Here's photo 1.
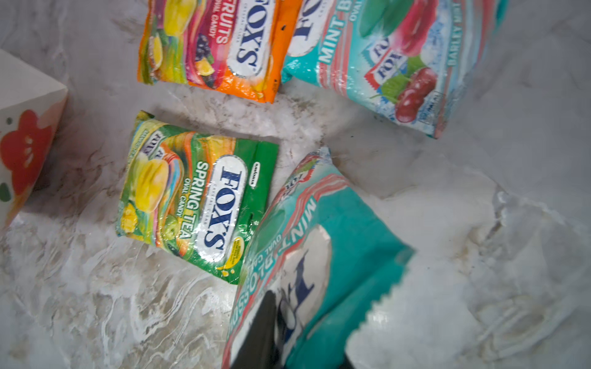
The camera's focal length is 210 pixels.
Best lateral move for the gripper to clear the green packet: right.
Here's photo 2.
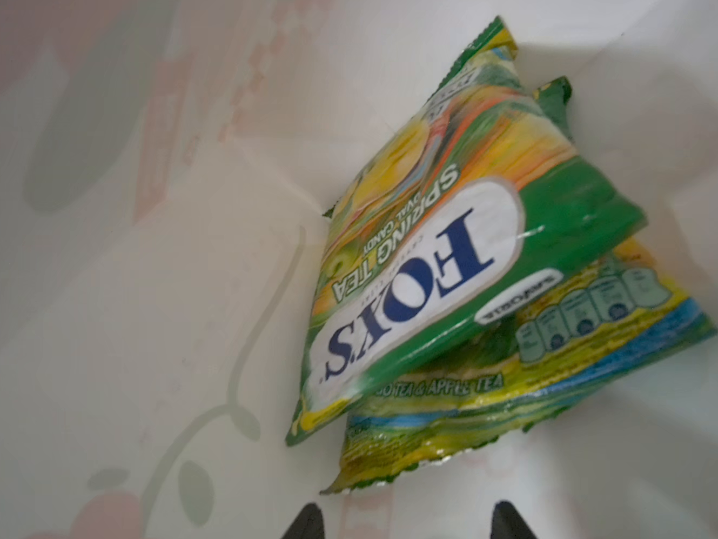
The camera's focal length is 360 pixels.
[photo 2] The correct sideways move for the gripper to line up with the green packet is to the right.
